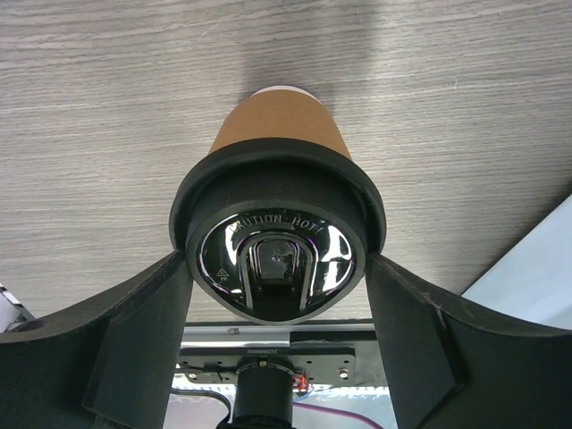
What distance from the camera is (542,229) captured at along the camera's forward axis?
245 millimetres

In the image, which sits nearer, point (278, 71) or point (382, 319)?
point (382, 319)

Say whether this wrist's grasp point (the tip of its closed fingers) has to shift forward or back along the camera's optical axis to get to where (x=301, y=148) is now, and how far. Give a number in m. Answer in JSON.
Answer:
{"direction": "back", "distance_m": 0.027}

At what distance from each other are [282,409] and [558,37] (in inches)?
14.30

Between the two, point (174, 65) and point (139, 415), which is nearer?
point (139, 415)

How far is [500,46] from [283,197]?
14.9 cm

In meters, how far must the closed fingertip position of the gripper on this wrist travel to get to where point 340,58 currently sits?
0.11

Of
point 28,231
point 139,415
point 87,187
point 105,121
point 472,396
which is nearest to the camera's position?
point 472,396

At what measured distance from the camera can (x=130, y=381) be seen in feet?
0.28

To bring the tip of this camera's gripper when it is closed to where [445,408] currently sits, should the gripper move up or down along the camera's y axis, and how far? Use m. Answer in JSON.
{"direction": "down", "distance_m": 0.025}

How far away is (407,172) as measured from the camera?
0.752 feet

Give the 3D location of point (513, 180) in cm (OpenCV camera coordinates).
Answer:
(15.0, -2.3, 23.0)

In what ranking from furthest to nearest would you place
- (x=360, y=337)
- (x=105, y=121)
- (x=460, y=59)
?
(x=360, y=337) > (x=105, y=121) > (x=460, y=59)

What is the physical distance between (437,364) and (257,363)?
1.089 feet

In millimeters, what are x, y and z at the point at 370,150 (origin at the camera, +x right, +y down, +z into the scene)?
(52, -41, 220)

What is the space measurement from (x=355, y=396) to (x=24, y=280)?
0.40m

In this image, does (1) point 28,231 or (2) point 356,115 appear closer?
(2) point 356,115

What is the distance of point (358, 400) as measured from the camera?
463 mm

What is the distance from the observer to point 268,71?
0.19 meters

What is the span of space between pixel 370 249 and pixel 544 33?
14.2cm

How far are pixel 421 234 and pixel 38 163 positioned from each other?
10.88 inches

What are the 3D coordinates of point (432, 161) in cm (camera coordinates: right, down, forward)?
(9.3, -3.5, 22.3)

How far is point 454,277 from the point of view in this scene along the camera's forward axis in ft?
0.97

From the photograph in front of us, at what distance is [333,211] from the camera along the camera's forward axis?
0.12m

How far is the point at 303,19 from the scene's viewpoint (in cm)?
17.3

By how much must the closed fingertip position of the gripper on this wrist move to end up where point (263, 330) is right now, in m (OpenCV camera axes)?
(-0.022, 0.105, 0.230)

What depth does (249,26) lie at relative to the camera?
0.18 metres
